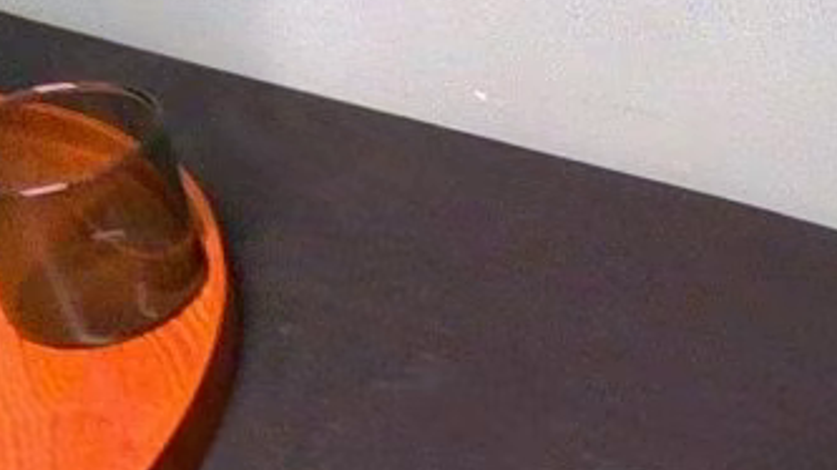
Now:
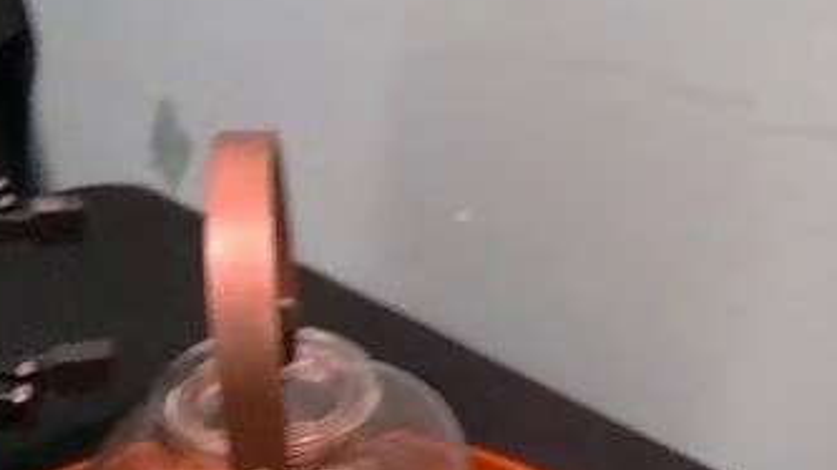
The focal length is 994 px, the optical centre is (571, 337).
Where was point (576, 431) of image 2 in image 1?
[129, 74]
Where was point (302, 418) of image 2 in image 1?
out of view
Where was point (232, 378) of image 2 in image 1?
out of view
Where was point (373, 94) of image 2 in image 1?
out of view
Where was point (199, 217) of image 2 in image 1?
out of view
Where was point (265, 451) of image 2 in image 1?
out of view
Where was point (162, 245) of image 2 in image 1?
out of view
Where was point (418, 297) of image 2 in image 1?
out of view
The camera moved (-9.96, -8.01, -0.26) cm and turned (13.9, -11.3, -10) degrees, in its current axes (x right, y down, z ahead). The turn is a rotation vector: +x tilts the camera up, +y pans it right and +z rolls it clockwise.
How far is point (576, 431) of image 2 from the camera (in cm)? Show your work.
Match in image 1: (129, 74)
Lens distortion: small
With the camera's turn undone = (129, 74) rotated by (-13.9, 11.3, 10) degrees = (386, 280)
Shift in x = 386 − 576 = -190 px
Pixels from centre = 386 − 571 = -185 px
Depth = (focal length × move right − pixels from centre × move ahead) ÷ shift = (994 × (-9.96) − (-185) × (-0.26)) ÷ (-190) = (-9900.24 − 48.1) ÷ (-190) = -9948.34 ÷ (-190) = 52.4 cm
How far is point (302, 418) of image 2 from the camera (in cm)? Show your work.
Match in image 1: out of view, so can't triangulate
Estimated depth ≈ 34.2 cm
